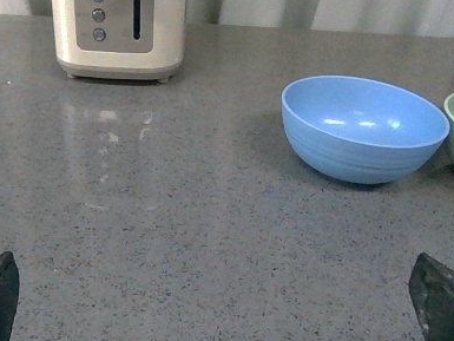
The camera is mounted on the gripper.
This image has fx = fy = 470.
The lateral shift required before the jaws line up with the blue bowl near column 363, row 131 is 17.9 cm to the right.
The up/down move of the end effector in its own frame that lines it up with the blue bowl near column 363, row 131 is 12.0 cm down.
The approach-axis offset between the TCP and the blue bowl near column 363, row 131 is 32.5 cm.
